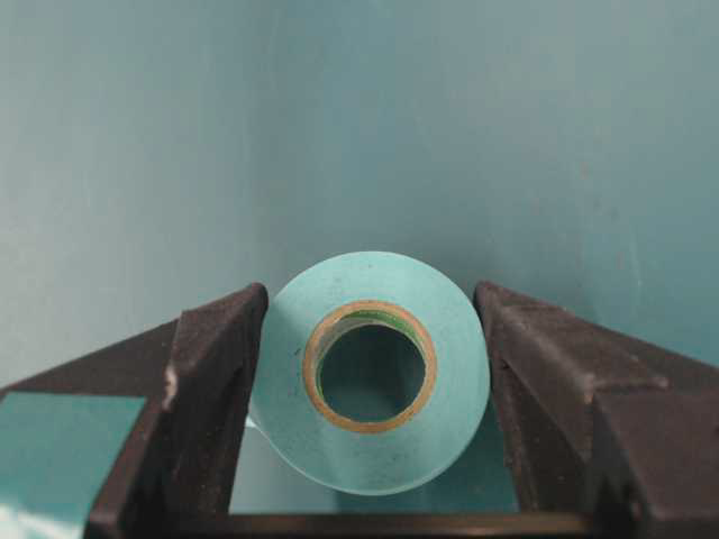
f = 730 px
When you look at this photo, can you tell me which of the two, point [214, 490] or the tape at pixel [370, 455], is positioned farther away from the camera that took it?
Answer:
the tape at pixel [370, 455]
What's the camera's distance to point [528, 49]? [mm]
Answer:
202 mm
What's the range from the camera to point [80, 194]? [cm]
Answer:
20.5 cm
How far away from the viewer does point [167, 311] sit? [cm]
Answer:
19.2 cm
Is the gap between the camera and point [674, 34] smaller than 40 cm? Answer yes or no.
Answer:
yes
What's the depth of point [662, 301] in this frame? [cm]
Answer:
17.9 cm
